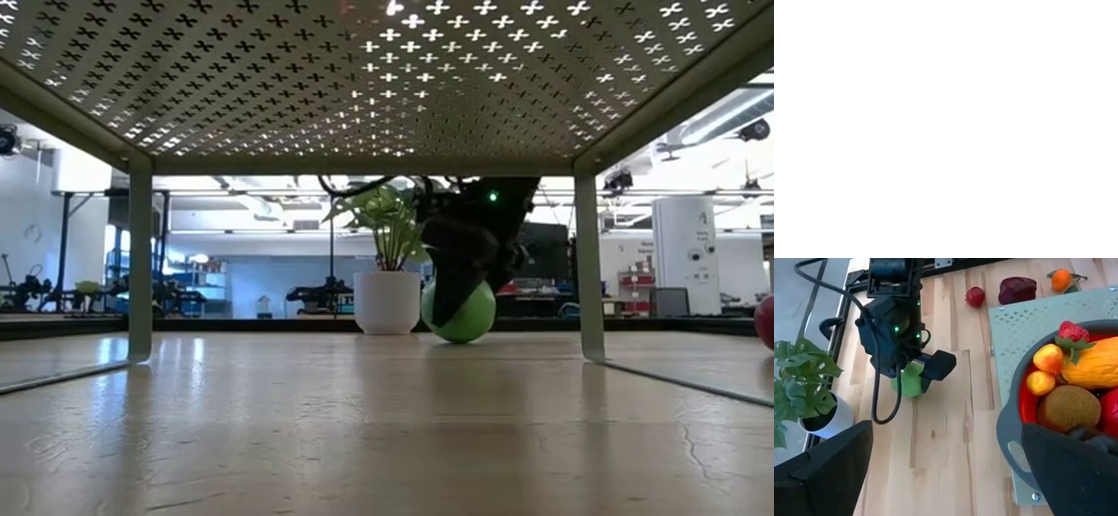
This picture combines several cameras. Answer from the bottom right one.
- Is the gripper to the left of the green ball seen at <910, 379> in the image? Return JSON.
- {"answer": false}
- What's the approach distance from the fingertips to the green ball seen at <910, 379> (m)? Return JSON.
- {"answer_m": 0.370}
